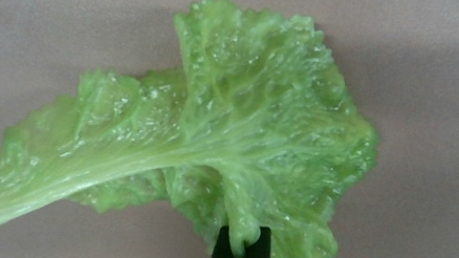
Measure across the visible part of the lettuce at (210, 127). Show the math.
Physical span ≈ 13.1 cm
Edge pixels: (40, 110), (376, 145)
Span in the image = √((376 − 40)² + (145 − 110)²) = 338 px
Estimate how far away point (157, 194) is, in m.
0.165
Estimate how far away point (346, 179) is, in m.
0.167
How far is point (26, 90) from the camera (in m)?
0.175
